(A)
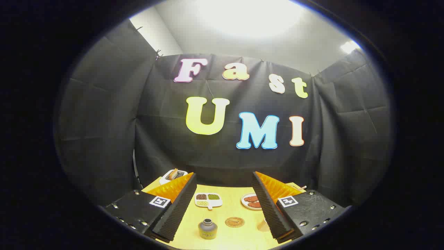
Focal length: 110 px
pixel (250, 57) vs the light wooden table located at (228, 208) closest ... The light wooden table located at (228, 208).
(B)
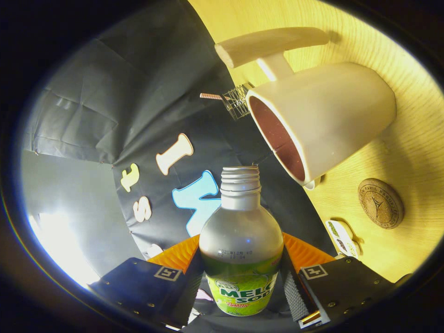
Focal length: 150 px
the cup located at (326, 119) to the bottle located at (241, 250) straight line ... 0.094 m.
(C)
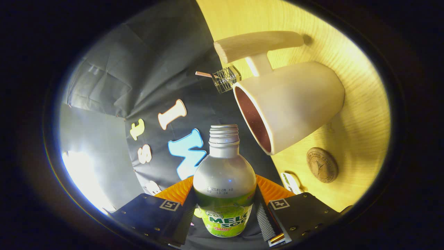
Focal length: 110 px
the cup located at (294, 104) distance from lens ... 0.059 m.
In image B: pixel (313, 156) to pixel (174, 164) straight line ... 0.832 m.
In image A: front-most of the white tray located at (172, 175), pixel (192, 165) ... The white tray located at (172, 175).
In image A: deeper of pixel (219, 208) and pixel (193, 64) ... Pixel (193, 64).
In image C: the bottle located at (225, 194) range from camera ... 0.080 m.
